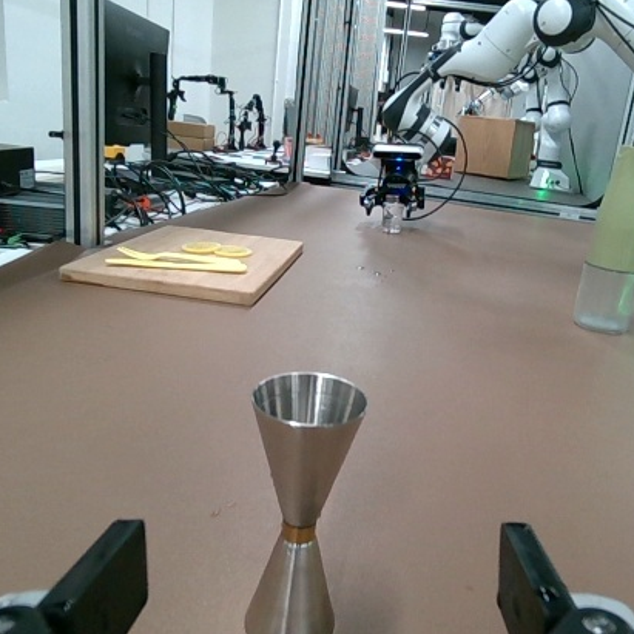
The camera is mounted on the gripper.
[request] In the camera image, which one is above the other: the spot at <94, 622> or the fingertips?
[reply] the fingertips
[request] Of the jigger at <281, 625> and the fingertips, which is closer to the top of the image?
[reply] the fingertips
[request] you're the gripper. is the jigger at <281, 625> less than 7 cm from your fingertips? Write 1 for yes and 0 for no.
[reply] 0
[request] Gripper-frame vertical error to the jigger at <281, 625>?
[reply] down 8.8 cm
